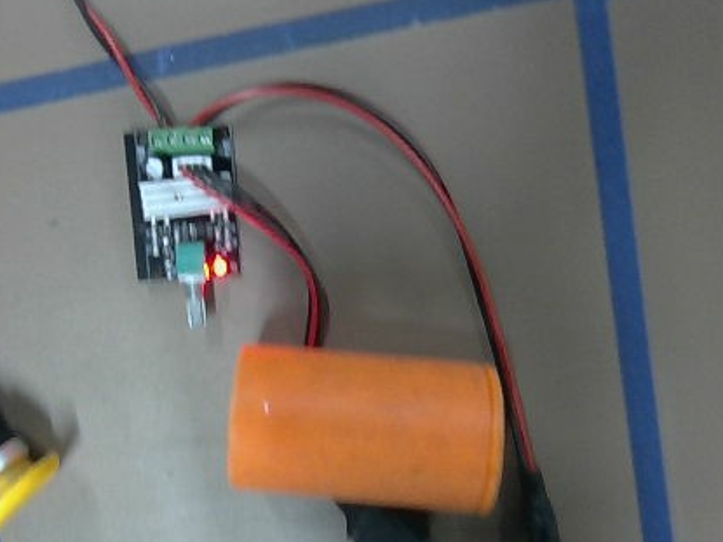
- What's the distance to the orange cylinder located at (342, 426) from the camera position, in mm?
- 240 mm
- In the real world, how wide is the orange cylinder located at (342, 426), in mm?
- 46 mm
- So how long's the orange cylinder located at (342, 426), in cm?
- 8.0 cm
